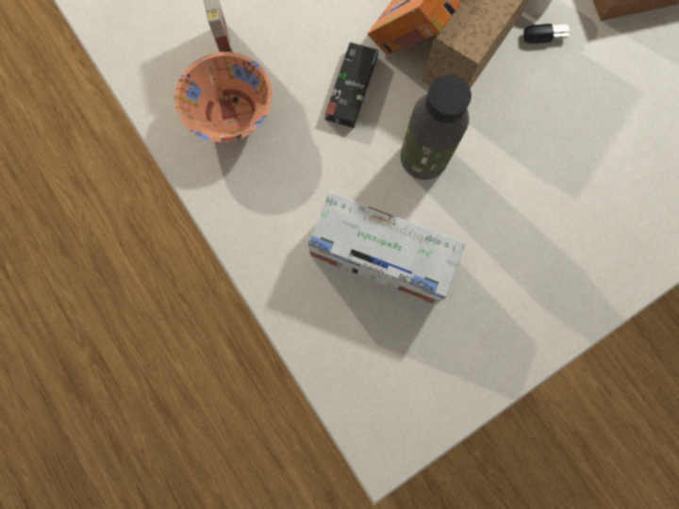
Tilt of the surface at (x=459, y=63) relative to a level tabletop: 90 deg
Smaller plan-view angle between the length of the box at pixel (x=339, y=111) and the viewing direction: 17 deg
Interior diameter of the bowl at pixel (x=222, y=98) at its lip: 0.076 m
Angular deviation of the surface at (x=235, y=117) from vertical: 90 deg
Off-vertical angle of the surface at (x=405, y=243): 90 deg
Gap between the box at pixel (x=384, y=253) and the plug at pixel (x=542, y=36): 0.216 m
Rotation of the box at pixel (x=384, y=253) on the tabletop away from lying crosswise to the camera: 21 deg
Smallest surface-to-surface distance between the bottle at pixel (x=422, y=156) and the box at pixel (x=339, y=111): 0.047 m
